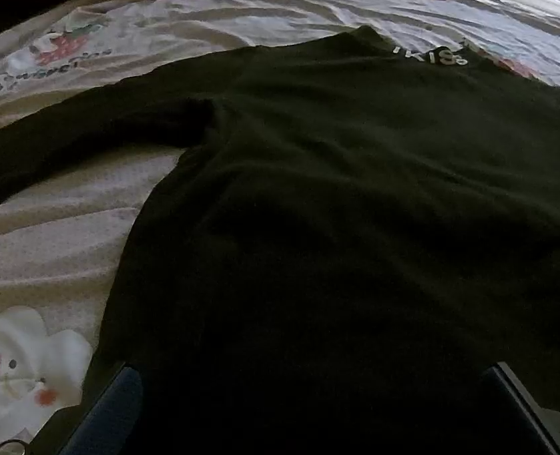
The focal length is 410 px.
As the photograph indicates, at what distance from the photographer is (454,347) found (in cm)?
16.9

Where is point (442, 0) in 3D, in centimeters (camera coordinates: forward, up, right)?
(58.3, 39.1, 26.7)

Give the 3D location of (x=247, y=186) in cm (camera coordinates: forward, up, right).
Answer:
(23.4, 2.3, -1.8)

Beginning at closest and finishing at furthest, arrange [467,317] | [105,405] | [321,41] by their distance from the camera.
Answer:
[105,405] < [467,317] < [321,41]

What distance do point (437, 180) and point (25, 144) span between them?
0.328 meters

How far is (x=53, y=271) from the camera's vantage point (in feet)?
0.674

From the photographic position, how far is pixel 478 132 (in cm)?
31.0

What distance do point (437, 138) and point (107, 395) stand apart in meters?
0.289

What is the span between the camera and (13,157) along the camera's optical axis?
289 millimetres

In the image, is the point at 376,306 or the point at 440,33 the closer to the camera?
the point at 376,306

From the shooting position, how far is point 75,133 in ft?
0.973

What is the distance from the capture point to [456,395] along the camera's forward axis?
0.499 ft

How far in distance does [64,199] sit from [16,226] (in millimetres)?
39

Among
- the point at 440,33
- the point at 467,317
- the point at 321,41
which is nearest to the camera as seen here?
the point at 467,317

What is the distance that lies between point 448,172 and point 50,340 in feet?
0.862

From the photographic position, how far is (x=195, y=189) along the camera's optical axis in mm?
232

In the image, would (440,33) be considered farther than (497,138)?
Yes

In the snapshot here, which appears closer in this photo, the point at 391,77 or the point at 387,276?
the point at 387,276

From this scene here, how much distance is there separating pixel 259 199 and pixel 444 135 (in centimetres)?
17.0

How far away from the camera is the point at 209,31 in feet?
1.466

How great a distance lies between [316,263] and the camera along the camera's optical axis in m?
0.201

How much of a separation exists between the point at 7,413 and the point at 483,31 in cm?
67.3

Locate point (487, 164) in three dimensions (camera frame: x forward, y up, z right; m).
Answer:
(0.279, 0.050, 0.154)
